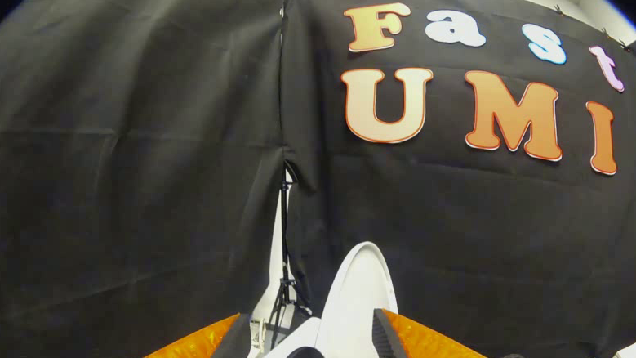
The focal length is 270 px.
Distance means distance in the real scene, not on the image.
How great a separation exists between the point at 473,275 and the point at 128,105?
4.254 ft

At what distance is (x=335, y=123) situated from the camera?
3.704 ft

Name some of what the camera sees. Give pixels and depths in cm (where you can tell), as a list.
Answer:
- black cloth wall (111,190): 53.5 cm
- raised toilet lid (358,314)

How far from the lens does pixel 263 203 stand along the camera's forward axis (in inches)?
43.45

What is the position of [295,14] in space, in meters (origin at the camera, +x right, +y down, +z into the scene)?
(-0.112, -0.971, 1.113)

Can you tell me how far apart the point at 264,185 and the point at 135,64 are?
2.446ft

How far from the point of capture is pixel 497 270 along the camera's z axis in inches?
30.89

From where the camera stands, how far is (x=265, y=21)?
1007 millimetres

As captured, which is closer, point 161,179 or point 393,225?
point 161,179

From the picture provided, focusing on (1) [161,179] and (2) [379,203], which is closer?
(1) [161,179]

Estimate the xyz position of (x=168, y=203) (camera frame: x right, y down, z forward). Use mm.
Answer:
(-443, 70, 705)

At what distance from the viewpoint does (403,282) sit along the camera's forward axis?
0.979 meters

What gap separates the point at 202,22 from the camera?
2.340ft

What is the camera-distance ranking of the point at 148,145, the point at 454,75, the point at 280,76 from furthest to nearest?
the point at 280,76 → the point at 454,75 → the point at 148,145

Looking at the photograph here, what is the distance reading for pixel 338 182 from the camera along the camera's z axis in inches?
44.99

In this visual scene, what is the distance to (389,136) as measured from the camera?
3.300 feet

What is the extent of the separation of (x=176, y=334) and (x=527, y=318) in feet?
4.515

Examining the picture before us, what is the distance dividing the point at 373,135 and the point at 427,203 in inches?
14.43
